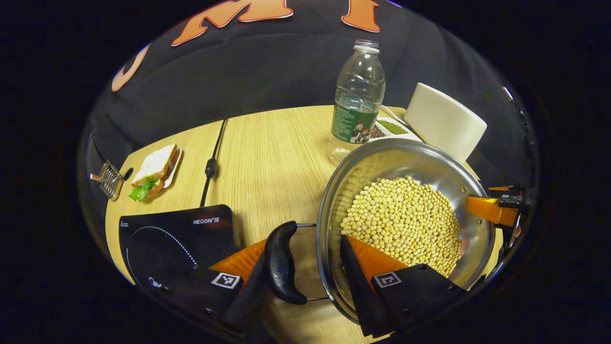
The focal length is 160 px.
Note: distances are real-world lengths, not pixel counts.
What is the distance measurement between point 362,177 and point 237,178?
0.181 meters

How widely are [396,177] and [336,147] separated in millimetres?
105

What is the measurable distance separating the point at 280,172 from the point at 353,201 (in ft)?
0.397

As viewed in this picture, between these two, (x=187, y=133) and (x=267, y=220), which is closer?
(x=267, y=220)

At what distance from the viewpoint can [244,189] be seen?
21.0cm

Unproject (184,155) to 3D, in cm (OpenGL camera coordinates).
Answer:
(-27.3, 5.0, -26.0)

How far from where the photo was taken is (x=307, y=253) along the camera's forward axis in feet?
0.508

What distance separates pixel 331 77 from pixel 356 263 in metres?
0.469

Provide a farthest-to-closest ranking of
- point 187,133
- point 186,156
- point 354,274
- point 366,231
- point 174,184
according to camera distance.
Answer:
point 187,133, point 186,156, point 174,184, point 366,231, point 354,274

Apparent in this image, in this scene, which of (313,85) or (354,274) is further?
(313,85)

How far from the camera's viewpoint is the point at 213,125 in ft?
1.118

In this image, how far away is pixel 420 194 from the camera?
0.174 meters

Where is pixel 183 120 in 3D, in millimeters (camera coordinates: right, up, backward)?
(-379, 192, -332)

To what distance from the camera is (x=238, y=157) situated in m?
0.255

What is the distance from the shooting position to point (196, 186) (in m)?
0.206

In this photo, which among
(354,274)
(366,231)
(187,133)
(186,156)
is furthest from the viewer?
(187,133)

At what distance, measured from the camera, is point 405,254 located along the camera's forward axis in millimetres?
126

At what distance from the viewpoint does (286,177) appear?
0.228 meters

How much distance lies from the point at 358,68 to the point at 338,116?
0.081 metres

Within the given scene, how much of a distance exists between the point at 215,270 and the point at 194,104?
468 mm

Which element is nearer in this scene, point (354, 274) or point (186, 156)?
point (354, 274)

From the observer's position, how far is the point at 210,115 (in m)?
0.358

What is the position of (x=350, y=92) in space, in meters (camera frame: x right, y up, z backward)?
(0.053, 0.112, -0.153)
